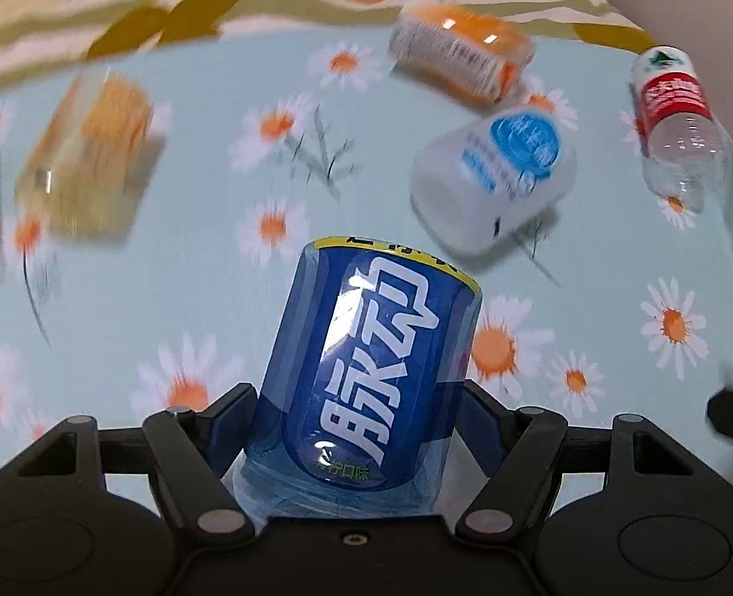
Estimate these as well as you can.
Question: What distance is there between the surface at [448, 145] and the surface at [628, 369]? No need to be exact. Reply in plain English.
Answer: The vector from the surface at [448, 145] to the surface at [628, 369] has a length of 0.16 meters.

Question: What distance is there between the surface at [34, 328] and the surface at [530, 571]? No need to be exact. Reply in plain English.
Answer: The vector from the surface at [34, 328] to the surface at [530, 571] has a length of 0.26 meters.

Question: What distance is there between the surface at [375, 413] and the surface at [18, 211]? No need to be exact. Reply in plain English.
Answer: The vector from the surface at [375, 413] to the surface at [18, 211] has a length of 0.27 meters.

Question: Check: the surface at [448, 145] nearer than 0.098 meters to camera? Return a boolean.
Answer: false

Question: From the camera's point of view, is the surface at [530, 571] or the surface at [628, 369] farther away? Reply in plain English.
Answer: From the camera's viewpoint, the farther of the surface at [628, 369] and the surface at [530, 571] is the surface at [628, 369].

Question: How far off is the surface at [34, 328] from whoever took this picture? No need to be exact. Reply in plain English.
Answer: From the lens, the surface at [34, 328] is about 0.20 meters away.

Question: Looking at this photo, is the surface at [18, 211] or the surface at [301, 419] farther from where the picture was taken? Reply in plain English.
Answer: Measured from the camera, the farther of the surface at [18, 211] and the surface at [301, 419] is the surface at [18, 211].

Question: Quick one: depth of the surface at [375, 413]? No need to be exact. Reply in plain English.
Answer: Judging by eye, the surface at [375, 413] is 0.11 meters from the camera.

